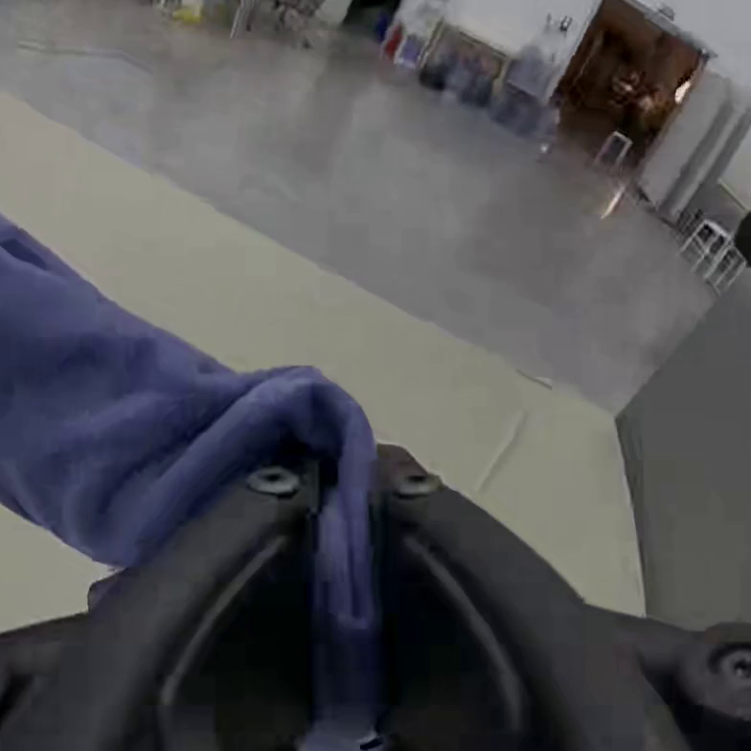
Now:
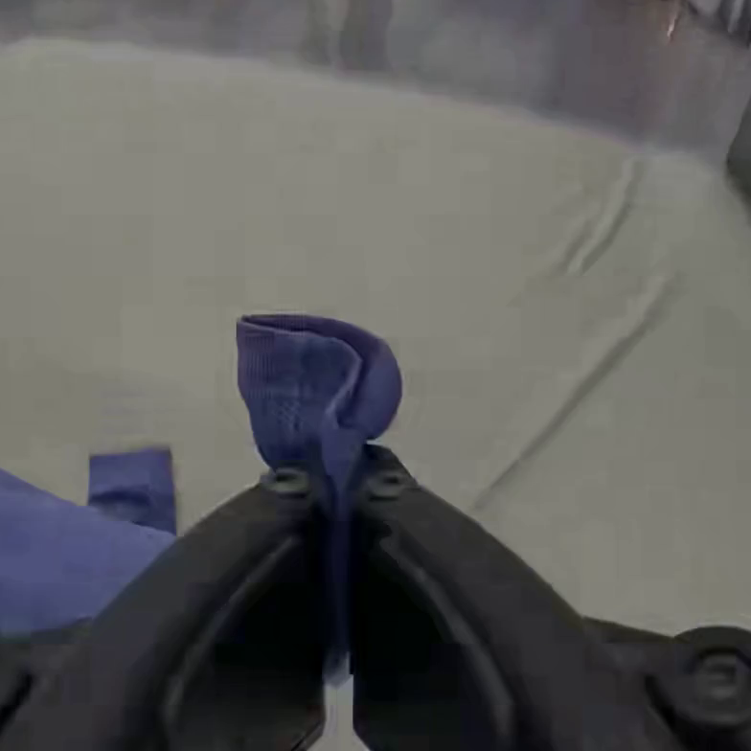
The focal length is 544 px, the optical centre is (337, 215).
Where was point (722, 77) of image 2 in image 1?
[648, 268]
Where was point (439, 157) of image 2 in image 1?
[337, 371]
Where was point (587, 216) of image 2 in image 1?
[463, 469]
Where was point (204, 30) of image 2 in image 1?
[163, 97]
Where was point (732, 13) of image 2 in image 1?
[676, 206]
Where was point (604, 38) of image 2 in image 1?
[546, 208]
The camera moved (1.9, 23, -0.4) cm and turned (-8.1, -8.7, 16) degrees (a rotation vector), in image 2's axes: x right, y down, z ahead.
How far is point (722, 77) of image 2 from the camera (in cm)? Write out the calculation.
In image 1: (648, 268)
Lens distortion: too large to triangulate
Estimated depth: about 364.3 cm
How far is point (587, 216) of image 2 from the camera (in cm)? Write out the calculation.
In image 1: (463, 469)
Lens distortion: too large to triangulate
Estimated depth: about 89.6 cm
